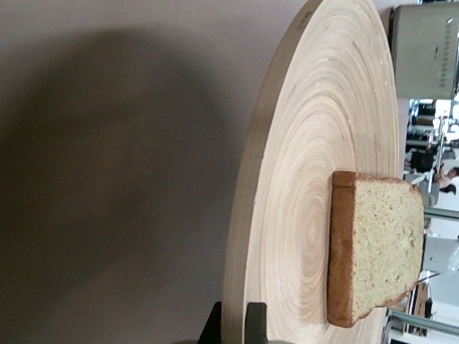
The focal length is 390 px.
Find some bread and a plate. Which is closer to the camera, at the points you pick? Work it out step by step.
Bread: pixel (376, 243), depth ≈ 28.5 cm
Plate: pixel (290, 183), depth ≈ 21.6 cm
Depths: 21.6 < 28.5
Closer: plate
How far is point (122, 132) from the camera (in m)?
0.228
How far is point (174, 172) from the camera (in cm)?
27.6
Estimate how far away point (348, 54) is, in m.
0.240
